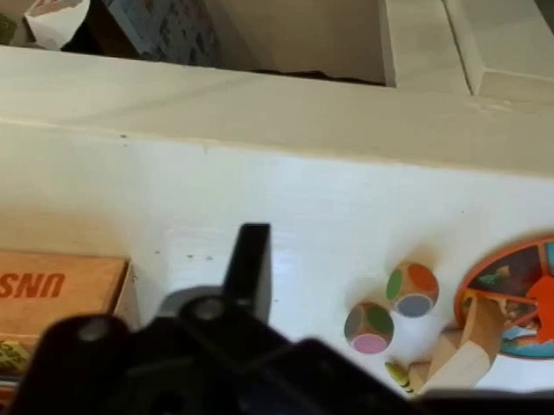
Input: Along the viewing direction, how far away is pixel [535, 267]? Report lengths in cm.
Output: 30.9
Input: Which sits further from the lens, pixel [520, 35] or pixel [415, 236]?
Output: pixel [520, 35]
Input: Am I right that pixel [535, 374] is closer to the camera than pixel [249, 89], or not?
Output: No.
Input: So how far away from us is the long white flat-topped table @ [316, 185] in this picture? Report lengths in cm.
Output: 28.8
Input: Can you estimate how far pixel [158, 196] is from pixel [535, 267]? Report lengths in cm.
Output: 18.3
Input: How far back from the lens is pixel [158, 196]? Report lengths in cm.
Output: 30.0
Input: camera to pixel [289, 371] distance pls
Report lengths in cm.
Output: 9.3
